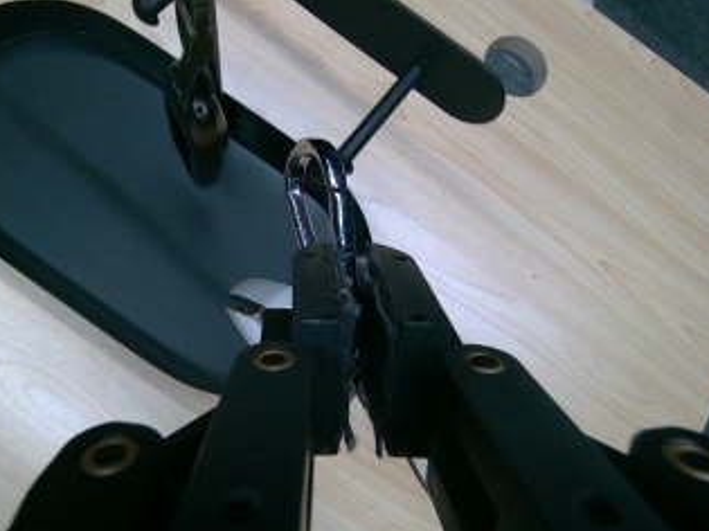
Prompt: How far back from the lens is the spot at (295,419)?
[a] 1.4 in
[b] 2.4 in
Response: b

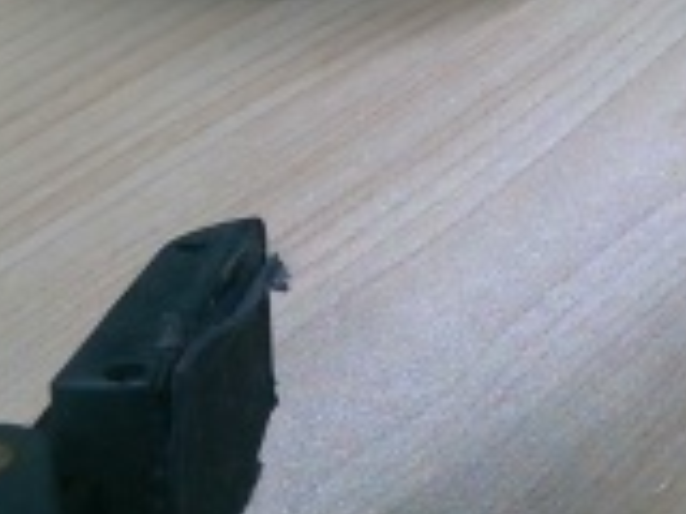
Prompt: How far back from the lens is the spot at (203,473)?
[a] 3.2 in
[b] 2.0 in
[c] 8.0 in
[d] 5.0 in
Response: a

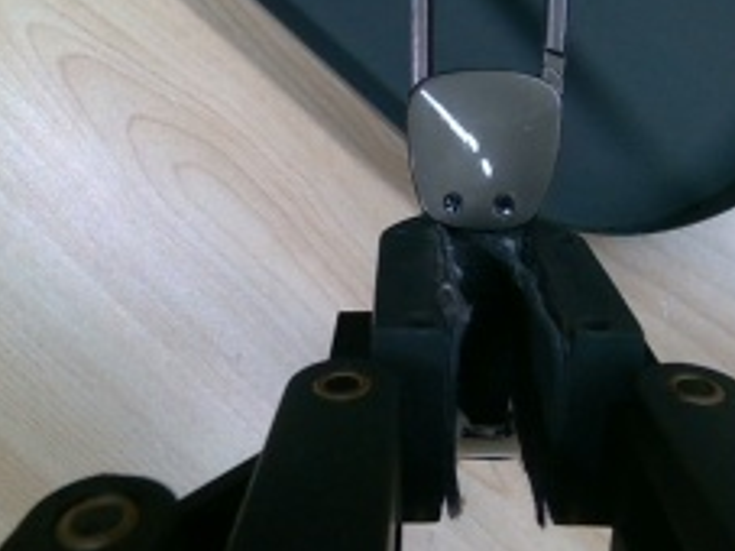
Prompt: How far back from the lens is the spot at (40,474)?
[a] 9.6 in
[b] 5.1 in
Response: a

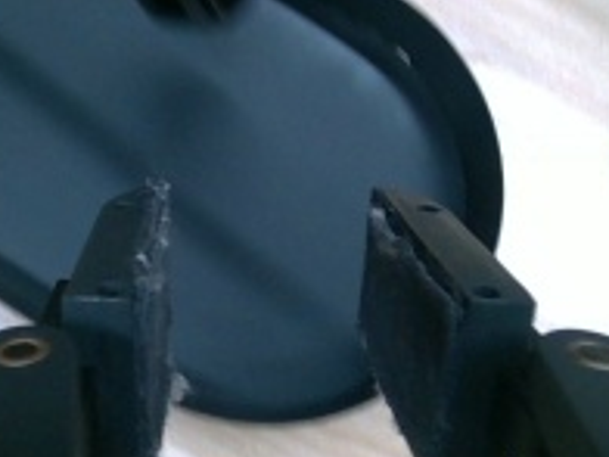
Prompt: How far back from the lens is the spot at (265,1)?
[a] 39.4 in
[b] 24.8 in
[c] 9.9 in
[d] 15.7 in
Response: c

